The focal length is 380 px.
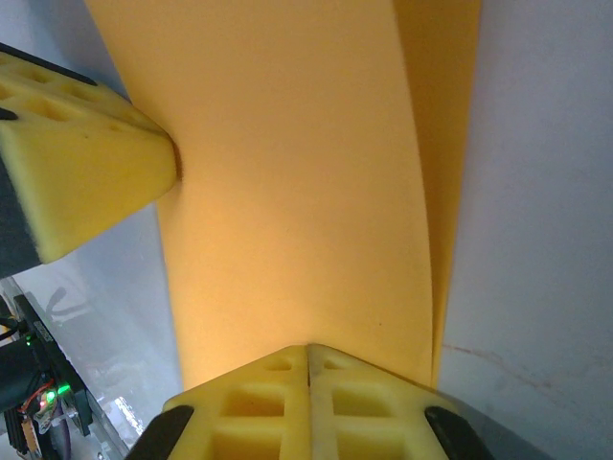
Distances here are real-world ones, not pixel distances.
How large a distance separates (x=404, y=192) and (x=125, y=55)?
9.8cm

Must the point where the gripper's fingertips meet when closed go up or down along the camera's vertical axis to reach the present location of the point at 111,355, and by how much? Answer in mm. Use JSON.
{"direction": "down", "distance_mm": 46}

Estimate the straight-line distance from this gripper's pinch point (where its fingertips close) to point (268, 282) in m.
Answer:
0.023

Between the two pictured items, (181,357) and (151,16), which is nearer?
(151,16)

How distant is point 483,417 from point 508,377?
1.1cm

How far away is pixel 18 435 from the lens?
0.387m

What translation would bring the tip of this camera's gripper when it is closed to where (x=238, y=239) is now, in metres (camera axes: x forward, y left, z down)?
(0.007, 0.019, -0.031)

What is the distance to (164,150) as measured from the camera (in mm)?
105

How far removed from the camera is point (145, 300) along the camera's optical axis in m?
0.165

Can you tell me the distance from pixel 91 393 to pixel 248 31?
13.94 inches

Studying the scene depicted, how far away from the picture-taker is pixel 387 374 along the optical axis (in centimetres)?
7.4

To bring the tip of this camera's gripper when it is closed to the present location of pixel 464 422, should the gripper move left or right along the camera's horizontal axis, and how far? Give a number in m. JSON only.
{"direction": "right", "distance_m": 0.024}

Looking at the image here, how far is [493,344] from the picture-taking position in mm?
60

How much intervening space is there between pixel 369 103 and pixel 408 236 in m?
0.023

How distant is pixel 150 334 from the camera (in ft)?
0.570

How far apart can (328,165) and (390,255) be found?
0.068 feet

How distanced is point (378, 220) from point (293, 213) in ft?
0.071

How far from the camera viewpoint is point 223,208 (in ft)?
0.332

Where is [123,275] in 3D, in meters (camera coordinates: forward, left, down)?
(0.176, 0.085, 0.021)

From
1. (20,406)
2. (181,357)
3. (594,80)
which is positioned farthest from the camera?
(20,406)

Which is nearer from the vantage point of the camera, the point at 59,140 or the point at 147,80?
the point at 59,140

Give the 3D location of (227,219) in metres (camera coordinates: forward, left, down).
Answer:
(0.102, 0.021, -0.003)

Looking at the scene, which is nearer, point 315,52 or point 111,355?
point 315,52

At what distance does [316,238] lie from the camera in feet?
0.264

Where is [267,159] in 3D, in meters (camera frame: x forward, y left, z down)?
(0.084, 0.008, -0.016)

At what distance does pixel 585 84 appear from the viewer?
0.043 metres

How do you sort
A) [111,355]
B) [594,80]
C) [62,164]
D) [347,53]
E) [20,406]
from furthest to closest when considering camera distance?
[20,406], [111,355], [62,164], [347,53], [594,80]
